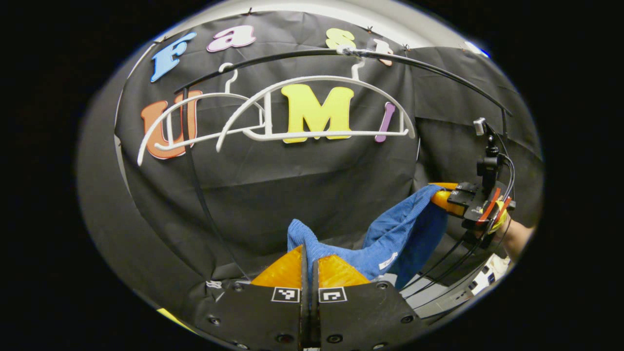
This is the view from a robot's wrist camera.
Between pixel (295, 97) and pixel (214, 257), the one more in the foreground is pixel (295, 97).
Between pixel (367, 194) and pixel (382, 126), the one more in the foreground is pixel (382, 126).
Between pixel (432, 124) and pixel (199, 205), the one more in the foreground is pixel (199, 205).
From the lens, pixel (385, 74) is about 0.618 metres away.
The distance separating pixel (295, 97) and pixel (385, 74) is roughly 0.588 metres.
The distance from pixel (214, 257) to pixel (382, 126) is 1.352 metres.
